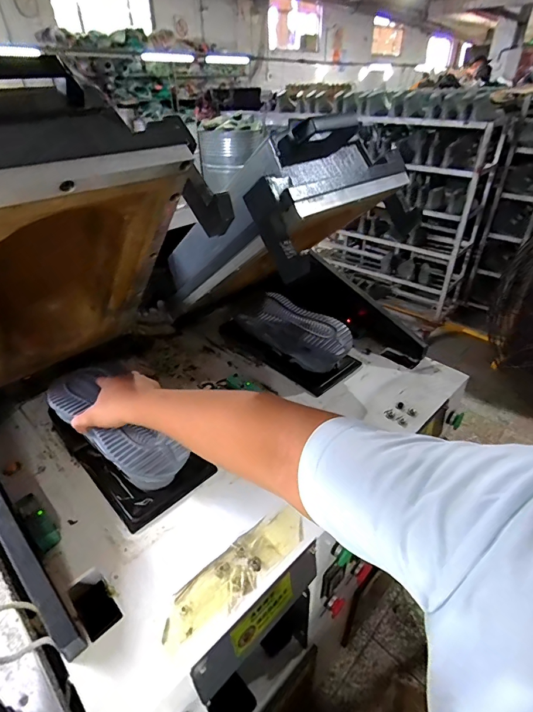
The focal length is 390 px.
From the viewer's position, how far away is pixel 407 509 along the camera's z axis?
9.87 inches

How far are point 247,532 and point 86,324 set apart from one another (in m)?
0.477

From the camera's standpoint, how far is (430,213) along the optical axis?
2483 millimetres

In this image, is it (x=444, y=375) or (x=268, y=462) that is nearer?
(x=268, y=462)

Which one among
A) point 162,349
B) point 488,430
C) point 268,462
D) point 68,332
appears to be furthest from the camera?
point 488,430

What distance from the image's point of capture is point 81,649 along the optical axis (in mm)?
416

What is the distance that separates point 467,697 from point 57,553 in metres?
0.494

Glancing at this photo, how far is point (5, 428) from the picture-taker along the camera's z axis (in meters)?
0.695

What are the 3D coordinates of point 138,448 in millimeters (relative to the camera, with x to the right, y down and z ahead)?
(-173, 125, 526)

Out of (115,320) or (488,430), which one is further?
(488,430)

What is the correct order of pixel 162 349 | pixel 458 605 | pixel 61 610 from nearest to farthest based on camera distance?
pixel 458 605, pixel 61 610, pixel 162 349

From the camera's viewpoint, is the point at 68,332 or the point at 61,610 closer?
the point at 61,610

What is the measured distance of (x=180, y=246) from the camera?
83.8 cm

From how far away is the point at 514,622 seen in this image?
0.629 ft

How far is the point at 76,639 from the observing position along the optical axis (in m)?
0.414

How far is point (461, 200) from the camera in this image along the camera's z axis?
2.524 meters

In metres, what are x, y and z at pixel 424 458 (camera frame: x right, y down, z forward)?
(0.112, 0.072, 0.275)

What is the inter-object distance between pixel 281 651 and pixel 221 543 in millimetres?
404

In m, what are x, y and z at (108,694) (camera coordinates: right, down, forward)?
(-0.160, 0.341, 0.392)

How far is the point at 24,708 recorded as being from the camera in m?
0.496

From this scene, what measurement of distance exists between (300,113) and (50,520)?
2.656 m

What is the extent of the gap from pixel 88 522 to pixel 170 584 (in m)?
0.157

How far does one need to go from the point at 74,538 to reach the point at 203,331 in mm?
522
